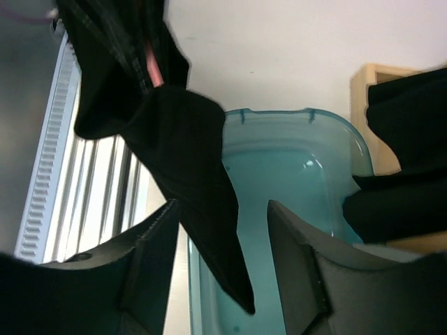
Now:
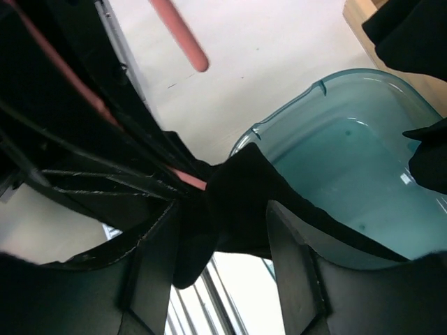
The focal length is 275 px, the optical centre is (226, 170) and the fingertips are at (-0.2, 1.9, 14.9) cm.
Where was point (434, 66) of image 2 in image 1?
[398, 140]
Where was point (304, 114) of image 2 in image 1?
[282, 131]
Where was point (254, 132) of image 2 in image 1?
[242, 115]
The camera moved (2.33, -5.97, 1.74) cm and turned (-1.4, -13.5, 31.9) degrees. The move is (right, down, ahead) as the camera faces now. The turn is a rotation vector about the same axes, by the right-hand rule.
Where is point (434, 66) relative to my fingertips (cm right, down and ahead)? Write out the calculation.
Same point in image 1: (398, 140)
Lens distortion: small
With the camera's turn undone = (398, 140) rotated by (1.4, 13.5, -31.9) degrees = (447, 4)
Parallax in y = 4 - 66 = -62 px
Pixels from centre = 4 - 170 = -166 px
Depth = (focal length * move down - pixels from centre * move ahead) / parallax = (275 * (-5.97) - (-166) * 1.74) / (-62) = (-1641.75 - (-288.84)) / (-62) = -1352.91 / (-62) = 21.8 cm
Right of the camera: about 16.8 cm
Down from the camera: about -8.4 cm
From the fingertips = (right, down, depth) - fingertips = (16.8, -8.4, 21.8) - (-0.2, 1.9, 14.9) = (17.0, -10.3, 6.9) cm
Would the fingertips close on that exact spot? no
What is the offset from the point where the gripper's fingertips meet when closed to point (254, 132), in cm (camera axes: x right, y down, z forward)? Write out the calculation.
Same point in image 1: (242, 115)
Lens distortion: small
With the camera's turn undone = (242, 115) rotated by (1.4, 13.5, -31.9) degrees = (271, 89)
Parallax in y = 89 - 132 = -43 px
Pixels from centre = 89 - 170 = -81 px
Depth = (focal length * move down - pixels from centre * move ahead) / parallax = (275 * (-5.97) - (-81) * 1.74) / (-43) = (-1641.75 - (-140.94)) / (-43) = -1500.81 / (-43) = 34.9 cm
Right of the camera = (x - centre x) * depth / focal length = (254 - 226) * 34.9 / 275 = 3.6 cm
Down from the camera = (y - centre y) * depth / focal length = (132 - 170) * 34.9 / 275 = -4.8 cm
From the fingertips = (right, down, depth) - fingertips = (3.6, -4.8, 34.9) - (-0.2, 1.9, 14.9) = (3.8, -6.7, 20.0) cm
Would the fingertips close on that exact spot? no
